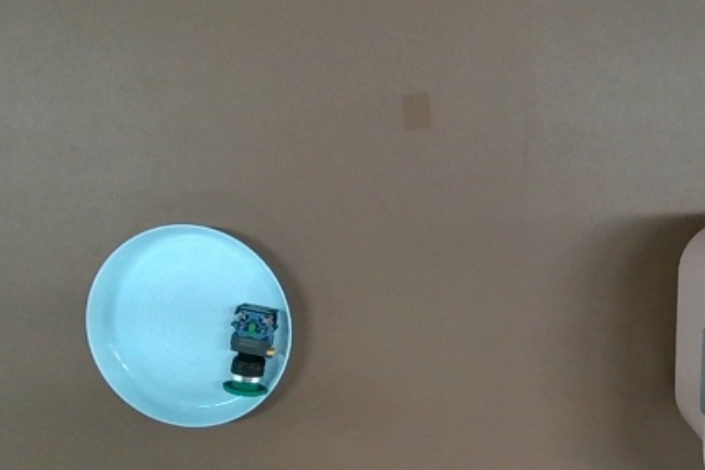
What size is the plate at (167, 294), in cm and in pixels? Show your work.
True span ≈ 18.3 cm
Edge pixels: (86, 325), (290, 325)
Span in pixels = 290 − 86 = 204 px
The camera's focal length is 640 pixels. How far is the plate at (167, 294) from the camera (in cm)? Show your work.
Depth = focal length × true span / span in pixels = 640 × 18.3 / 204 = 57.4 cm
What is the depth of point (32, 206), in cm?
56.6
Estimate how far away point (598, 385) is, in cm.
58.5
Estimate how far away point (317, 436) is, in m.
0.60
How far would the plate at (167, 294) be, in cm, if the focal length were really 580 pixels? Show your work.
Depth = focal length × true span / span in pixels = 580 × 18.3 / 204 = 52.0 cm
